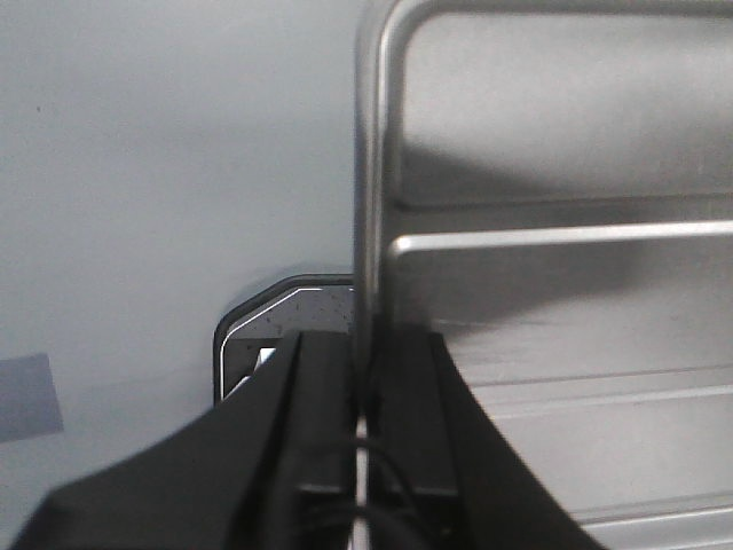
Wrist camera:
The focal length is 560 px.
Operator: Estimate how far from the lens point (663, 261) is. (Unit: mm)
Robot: 142 millimeters
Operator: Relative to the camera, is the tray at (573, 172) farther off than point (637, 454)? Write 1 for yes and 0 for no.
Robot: 0
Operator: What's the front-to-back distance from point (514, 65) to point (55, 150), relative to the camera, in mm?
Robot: 797 millimeters
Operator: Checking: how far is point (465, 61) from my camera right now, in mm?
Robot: 118 millimeters
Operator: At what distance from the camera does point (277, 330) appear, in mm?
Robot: 880 millimeters
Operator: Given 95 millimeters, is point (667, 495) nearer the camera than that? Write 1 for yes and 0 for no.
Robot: 0
